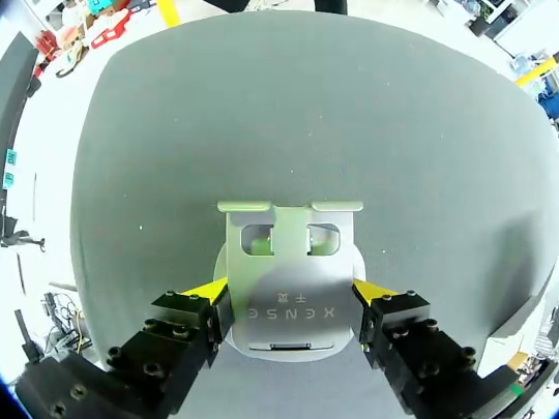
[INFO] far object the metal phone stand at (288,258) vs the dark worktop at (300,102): the dark worktop
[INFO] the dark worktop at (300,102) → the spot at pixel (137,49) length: 0.229 m
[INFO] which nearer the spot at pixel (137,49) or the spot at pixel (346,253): the spot at pixel (346,253)
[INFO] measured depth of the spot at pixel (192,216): 0.164 m
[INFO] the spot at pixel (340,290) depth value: 0.095 m
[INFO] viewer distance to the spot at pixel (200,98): 0.172 m
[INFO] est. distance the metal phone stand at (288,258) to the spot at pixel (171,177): 0.127 m
